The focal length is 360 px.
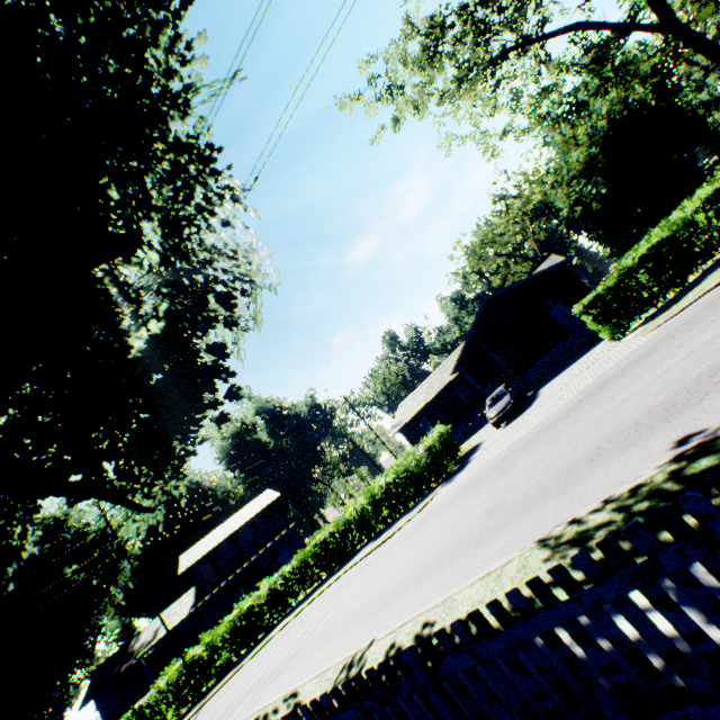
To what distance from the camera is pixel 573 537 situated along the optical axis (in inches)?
203

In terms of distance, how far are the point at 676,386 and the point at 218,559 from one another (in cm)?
4057

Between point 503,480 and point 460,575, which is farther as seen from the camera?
point 503,480

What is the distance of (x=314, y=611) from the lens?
1611cm

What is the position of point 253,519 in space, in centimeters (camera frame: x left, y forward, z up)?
(1142, 3869, -1711)

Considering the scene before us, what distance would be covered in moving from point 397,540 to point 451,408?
19.2 meters

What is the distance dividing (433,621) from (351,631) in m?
4.65

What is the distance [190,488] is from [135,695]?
6828cm

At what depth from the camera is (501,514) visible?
27.9 feet

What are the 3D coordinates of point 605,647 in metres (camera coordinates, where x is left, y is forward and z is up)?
(-2.23, 3.26, -2.60)

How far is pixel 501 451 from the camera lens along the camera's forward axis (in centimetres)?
1456

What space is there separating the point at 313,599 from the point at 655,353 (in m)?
19.0

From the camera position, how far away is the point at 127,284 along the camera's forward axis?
1102 centimetres

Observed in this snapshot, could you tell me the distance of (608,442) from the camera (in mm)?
7340

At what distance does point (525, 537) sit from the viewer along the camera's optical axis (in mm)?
6590

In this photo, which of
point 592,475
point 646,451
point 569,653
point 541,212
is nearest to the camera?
point 569,653

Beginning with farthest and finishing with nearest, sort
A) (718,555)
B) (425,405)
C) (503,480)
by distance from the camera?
1. (425,405)
2. (503,480)
3. (718,555)

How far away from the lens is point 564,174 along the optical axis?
2002 inches

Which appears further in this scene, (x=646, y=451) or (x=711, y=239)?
(x=711, y=239)

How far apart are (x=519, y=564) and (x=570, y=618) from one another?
3.72 metres

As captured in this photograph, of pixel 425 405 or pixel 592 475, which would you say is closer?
pixel 592 475

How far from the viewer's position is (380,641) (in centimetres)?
725

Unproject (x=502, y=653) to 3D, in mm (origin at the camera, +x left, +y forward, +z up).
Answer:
(-1082, 2736, -2228)
